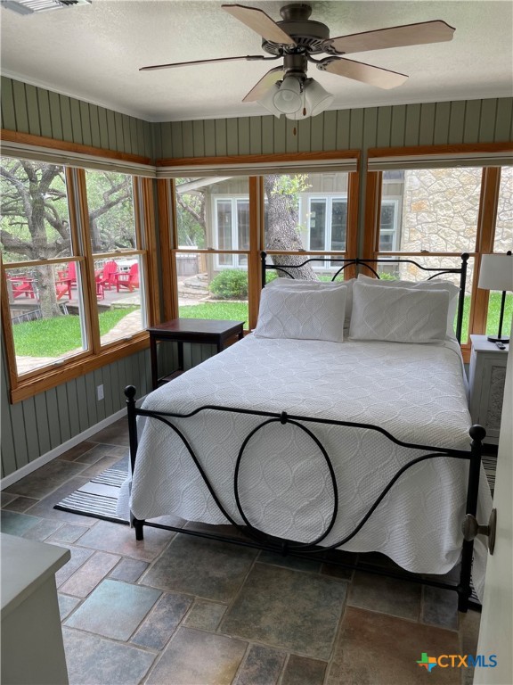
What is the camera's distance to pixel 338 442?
6.97ft

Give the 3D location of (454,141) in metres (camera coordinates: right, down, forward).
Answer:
(1.43, -1.45, 3.68)

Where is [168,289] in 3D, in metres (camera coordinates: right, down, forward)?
(-0.81, -0.49, 4.68)

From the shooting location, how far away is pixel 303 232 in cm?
422

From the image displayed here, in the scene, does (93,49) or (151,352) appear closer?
(93,49)

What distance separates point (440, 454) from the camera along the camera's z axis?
77.1 inches

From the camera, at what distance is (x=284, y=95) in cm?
215

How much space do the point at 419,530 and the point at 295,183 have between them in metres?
2.95

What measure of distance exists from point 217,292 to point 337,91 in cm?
190

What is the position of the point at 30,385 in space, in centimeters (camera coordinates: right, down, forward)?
(-141, 27, 318)

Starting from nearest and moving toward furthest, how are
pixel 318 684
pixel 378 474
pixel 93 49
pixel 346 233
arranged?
1. pixel 318 684
2. pixel 378 474
3. pixel 93 49
4. pixel 346 233

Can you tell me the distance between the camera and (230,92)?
11.4 feet

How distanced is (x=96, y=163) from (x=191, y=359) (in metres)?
1.87

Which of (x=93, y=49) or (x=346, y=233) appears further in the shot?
(x=346, y=233)

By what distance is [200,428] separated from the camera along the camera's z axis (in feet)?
7.64

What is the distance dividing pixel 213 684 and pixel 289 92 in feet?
7.44

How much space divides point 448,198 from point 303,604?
9.97 feet

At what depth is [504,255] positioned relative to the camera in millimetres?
3354

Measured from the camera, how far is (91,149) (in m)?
3.57

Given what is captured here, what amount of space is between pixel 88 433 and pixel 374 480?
2.40 meters

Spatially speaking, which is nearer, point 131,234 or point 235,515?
point 235,515

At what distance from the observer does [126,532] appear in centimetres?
260

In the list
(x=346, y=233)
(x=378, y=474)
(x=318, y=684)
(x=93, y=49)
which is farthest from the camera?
(x=346, y=233)
